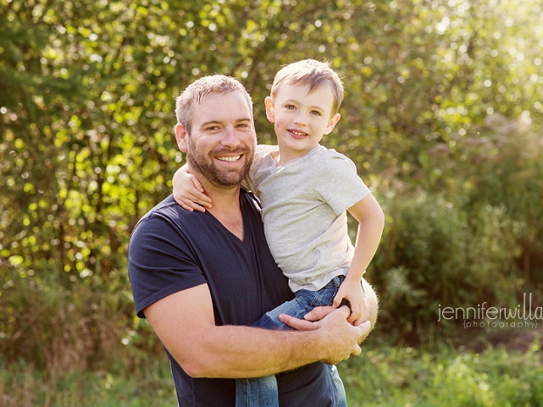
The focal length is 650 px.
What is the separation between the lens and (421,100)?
7.36 m

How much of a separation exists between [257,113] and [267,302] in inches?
140

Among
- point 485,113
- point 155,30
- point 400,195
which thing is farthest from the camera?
point 485,113

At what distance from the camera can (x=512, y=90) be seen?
8429mm

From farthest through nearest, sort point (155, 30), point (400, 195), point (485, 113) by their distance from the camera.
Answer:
point (485, 113) > point (400, 195) > point (155, 30)

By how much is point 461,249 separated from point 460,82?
278cm

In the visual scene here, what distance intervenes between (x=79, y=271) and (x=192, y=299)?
4.34 m

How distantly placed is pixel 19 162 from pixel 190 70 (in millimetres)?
1664

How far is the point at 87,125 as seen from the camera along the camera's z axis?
5.67 metres

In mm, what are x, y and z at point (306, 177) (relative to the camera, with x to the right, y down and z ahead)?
(130, -98, 2450)

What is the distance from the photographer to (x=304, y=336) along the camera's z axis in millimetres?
2145

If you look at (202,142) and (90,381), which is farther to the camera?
(90,381)

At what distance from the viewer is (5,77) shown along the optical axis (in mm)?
5085

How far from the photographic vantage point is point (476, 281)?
21.0ft

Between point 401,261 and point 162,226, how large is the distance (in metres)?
4.64

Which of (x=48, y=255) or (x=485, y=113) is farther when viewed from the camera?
(x=485, y=113)

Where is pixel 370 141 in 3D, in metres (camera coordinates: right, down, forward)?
(0.97, -0.61, 6.42)

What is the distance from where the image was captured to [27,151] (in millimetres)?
5703

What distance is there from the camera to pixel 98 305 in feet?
17.9

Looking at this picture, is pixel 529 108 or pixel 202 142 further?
pixel 529 108

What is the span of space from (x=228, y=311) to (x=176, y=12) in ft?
13.9

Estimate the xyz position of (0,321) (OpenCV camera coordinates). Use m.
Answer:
(-2.21, 0.97, 5.40)

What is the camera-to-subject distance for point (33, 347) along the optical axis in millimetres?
5251
